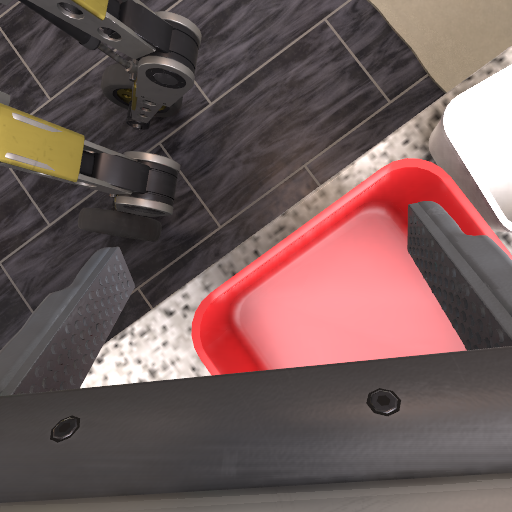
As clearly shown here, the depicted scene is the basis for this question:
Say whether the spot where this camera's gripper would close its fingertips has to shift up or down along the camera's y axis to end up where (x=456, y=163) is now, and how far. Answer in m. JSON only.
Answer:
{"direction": "up", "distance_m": 0.061}

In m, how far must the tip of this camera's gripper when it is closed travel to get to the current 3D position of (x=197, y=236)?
0.990

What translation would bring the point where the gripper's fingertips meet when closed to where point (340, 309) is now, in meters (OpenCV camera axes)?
(0.064, 0.045, 0.150)

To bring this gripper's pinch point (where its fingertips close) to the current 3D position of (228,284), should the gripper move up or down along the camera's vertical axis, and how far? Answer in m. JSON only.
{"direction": "down", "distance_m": 0.019}

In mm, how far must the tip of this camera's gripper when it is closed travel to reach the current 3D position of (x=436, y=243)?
64

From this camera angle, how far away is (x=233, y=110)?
1132mm

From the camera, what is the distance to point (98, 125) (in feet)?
3.796

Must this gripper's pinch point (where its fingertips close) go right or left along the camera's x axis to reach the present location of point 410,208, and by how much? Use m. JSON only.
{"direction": "right", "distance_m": 0.053}

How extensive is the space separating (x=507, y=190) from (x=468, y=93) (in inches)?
3.47

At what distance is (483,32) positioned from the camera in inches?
42.81

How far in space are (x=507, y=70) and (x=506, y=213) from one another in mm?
102

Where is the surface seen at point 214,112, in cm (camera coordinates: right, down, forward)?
(-12.1, -42.0, 113.5)

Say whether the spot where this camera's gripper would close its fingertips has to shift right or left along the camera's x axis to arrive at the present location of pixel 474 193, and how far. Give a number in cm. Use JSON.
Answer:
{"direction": "right", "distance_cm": 14.9}

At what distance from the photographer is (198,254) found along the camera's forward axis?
1124 millimetres

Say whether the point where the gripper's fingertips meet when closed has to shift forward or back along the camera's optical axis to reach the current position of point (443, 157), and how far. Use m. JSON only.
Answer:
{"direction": "forward", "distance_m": 0.130}

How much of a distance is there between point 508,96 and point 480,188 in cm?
10.3

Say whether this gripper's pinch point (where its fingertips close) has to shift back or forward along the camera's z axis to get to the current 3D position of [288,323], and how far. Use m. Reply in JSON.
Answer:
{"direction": "forward", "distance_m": 0.153}

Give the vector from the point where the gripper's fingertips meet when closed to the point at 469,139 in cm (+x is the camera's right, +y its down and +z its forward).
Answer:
(16.4, -8.7, 14.8)

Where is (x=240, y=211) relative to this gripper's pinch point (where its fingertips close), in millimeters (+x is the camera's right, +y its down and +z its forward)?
(-47, -125, 968)

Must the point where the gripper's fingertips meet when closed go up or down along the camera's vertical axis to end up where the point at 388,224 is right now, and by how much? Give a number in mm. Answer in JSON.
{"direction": "up", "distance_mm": 21}
